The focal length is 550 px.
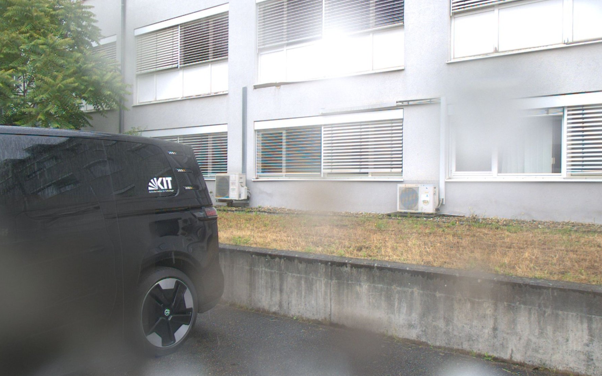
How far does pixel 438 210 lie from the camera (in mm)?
10659

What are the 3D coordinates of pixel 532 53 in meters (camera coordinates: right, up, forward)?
(4.11, 2.27, 9.68)

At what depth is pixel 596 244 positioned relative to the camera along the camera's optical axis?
6.65m

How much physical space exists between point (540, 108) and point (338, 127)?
4607 millimetres

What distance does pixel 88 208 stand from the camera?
14.0ft

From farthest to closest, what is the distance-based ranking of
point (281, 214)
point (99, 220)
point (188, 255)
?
point (281, 214) > point (188, 255) > point (99, 220)

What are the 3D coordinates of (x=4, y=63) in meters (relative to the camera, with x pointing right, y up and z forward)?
(-7.35, 2.95, 13.70)

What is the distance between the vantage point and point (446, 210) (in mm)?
10724

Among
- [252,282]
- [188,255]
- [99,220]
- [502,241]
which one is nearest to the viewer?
[99,220]

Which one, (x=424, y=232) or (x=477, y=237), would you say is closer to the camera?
(x=477, y=237)

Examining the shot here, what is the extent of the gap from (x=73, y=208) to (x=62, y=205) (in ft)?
0.67

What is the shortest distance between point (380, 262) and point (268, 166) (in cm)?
1024

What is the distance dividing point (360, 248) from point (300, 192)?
6555mm

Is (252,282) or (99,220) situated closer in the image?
(99,220)

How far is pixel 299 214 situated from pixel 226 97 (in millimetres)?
4403

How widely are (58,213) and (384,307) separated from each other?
3.02 m

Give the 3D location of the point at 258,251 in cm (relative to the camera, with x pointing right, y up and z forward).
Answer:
(-49, -70, 637)

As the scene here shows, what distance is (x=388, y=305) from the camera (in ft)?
17.4

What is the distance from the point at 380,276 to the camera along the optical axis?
17.6 feet

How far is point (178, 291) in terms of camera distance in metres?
4.90

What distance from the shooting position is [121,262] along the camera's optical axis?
4.46m

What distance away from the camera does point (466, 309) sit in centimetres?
479

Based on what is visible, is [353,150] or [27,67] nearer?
[353,150]
